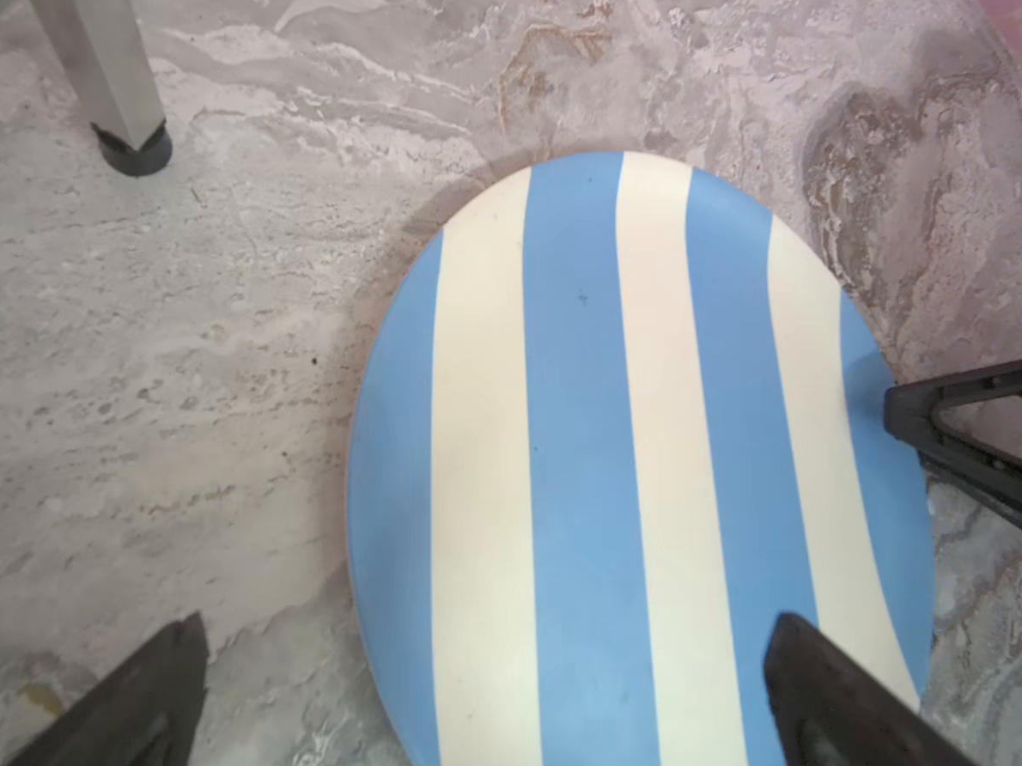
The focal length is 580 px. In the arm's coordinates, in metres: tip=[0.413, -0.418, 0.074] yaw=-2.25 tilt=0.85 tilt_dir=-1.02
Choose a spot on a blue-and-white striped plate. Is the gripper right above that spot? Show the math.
Blue-and-white striped plate: pixel (632, 474)
Where the gripper would land: (406, 610)
Error right in the picture ~ 0.067 m
Error up in the picture ~ 0.031 m
Picture right, in the arm's axes = (cos(yaw), sin(yaw)) = (cos(-2.25), sin(-2.25)) = (-0.628, -0.778)
Picture up, in the arm's axes = (-sin(yaw), cos(yaw)) = (0.778, -0.628)
Move = error right * picture right + error up * picture up = 0.067 * (-0.628, -0.778) + 0.031 * (0.778, -0.628) = (-0.018, -0.072) m
New position = tip + move = (0.413, -0.418) + (-0.018, -0.072) = (0.395, -0.490) m
Distance to move = sqrt((-0.018)**2 + (-0.072)**2) = 0.074 m
Lined up (within 0.02 m)? 0.074 >= 0.02, so no
